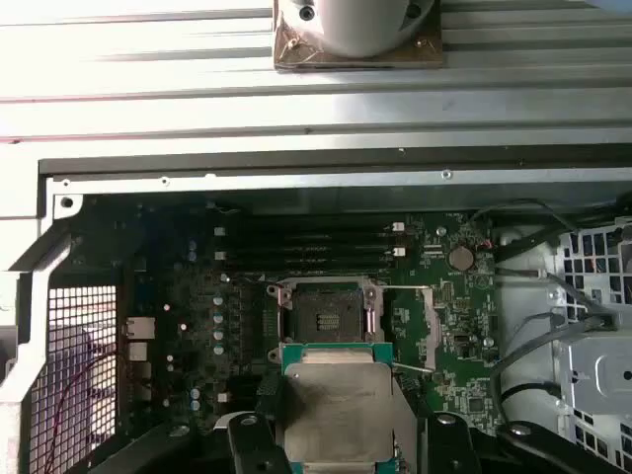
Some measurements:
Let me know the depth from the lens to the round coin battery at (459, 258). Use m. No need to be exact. About 0.33m
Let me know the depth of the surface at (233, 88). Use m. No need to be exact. About 0.38m
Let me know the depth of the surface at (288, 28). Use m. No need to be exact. About 0.37m
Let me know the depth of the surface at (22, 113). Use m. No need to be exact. About 0.38m
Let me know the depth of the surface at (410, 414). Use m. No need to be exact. About 0.12m
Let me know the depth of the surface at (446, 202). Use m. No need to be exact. About 0.30m
